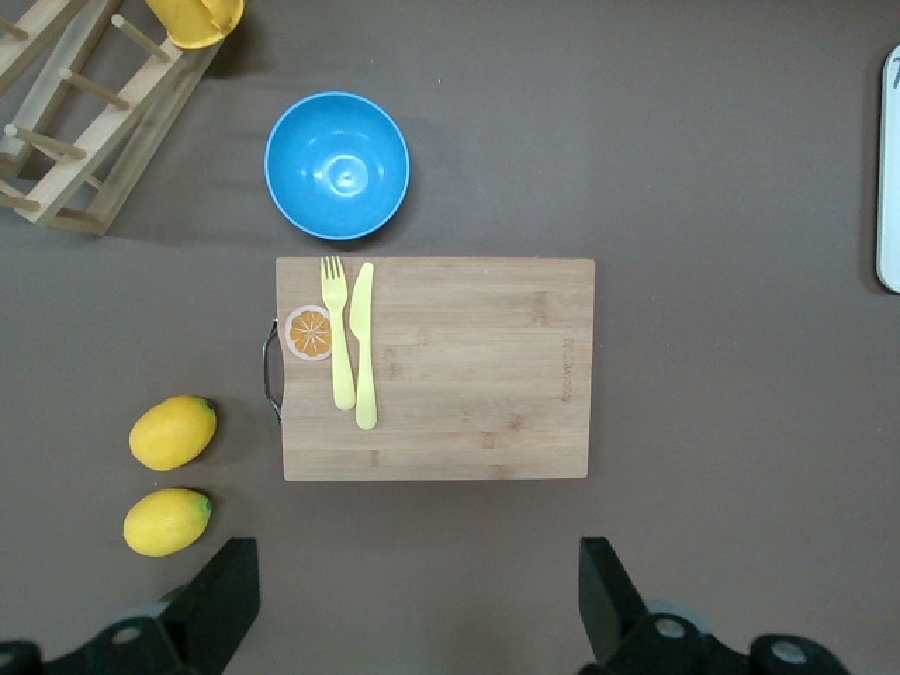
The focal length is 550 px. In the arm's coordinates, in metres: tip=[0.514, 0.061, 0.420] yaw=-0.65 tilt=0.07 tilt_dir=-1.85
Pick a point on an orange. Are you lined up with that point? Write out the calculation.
Orange: pixel (307, 326)
Where the gripper would land: (434, 342)
Error right in the image: about -0.129 m
Error up in the image: about 0.020 m
Image right, in the arm's axes = (cos(yaw), sin(yaw)) = (cos(-0.65), sin(-0.65)) = (0.796, -0.605)
Image up, in the arm's axes = (-sin(yaw), cos(yaw)) = (0.605, 0.796)
Move = error right * image right + error up * image up = -0.129 * (0.796, -0.605) + 0.020 * (0.605, 0.796) = (-0.091, 0.094) m
New position = tip + move = (0.514, 0.061) + (-0.091, 0.094) = (0.423, 0.155) m
Distance to move = sqrt((-0.091)^2 + 0.094^2) = 0.131 m
Lined up (within 0.02 m)? 0.131 >= 0.02, so no
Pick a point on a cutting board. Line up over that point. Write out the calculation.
Cutting board: pixel (483, 352)
Where the gripper would land: (434, 342)
Error right in the image: about 0.050 m
Error up in the image: about -0.012 m
Image right, in the arm's axes = (cos(yaw), sin(yaw)) = (cos(-0.65), sin(-0.65)) = (0.796, -0.605)
Image up, in the arm's axes = (-sin(yaw), cos(yaw)) = (0.605, 0.796)
Move = error right * image right + error up * image up = 0.050 * (0.796, -0.605) + (-0.012) * (0.605, 0.796) = (0.033, -0.040) m
New position = tip + move = (0.514, 0.061) + (0.033, -0.040) = (0.547, 0.021) m
Distance to move = sqrt(0.033^2 + (-0.040)^2) = 0.052 m
Already lined up (within 0.02 m)? 0.052 >= 0.02, so no
